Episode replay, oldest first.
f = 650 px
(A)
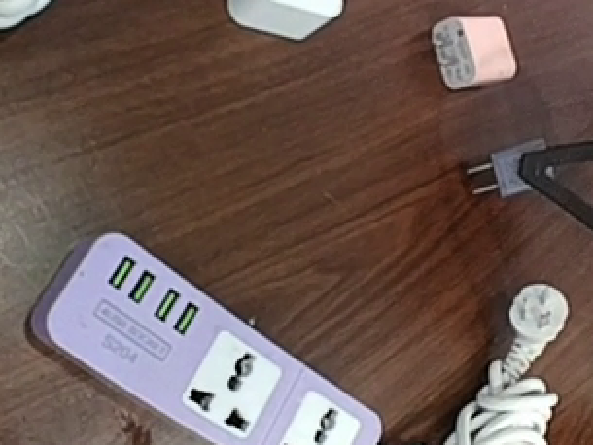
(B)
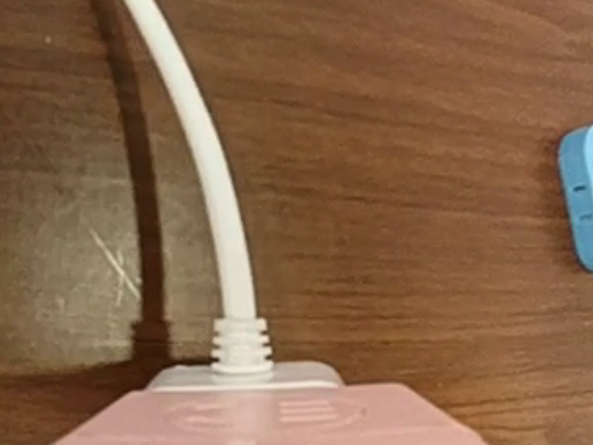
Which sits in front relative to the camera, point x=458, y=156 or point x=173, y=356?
point x=173, y=356
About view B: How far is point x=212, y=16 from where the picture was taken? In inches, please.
8.2
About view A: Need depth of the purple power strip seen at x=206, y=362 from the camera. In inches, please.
9.9
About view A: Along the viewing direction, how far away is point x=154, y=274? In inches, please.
9.6
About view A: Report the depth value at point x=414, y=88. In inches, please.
14.8
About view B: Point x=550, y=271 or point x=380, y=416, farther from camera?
point x=550, y=271
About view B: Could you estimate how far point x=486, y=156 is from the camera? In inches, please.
9.9
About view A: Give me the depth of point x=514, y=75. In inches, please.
17.1
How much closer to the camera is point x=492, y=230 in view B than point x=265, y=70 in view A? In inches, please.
2.8
